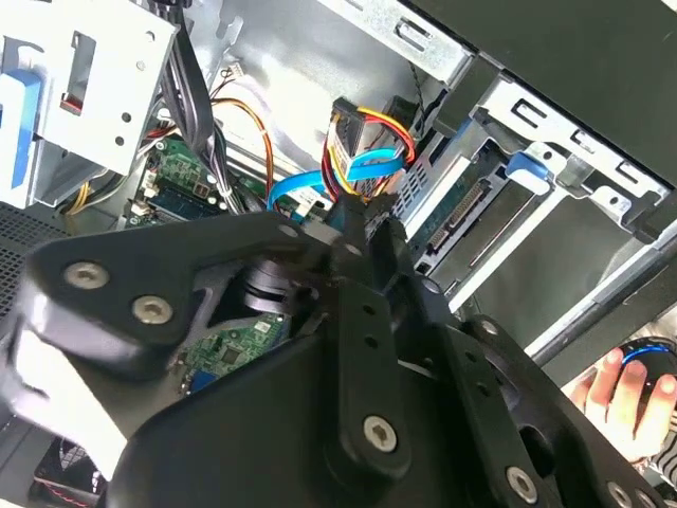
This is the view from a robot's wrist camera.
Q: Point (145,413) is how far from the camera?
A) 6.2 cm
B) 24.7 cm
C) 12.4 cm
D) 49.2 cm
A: A
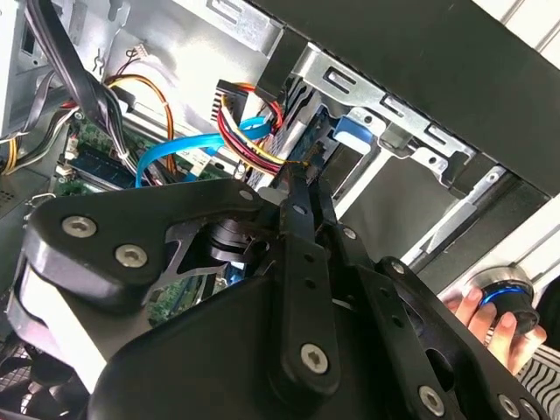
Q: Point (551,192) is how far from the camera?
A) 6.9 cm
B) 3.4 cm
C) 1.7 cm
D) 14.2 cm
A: D
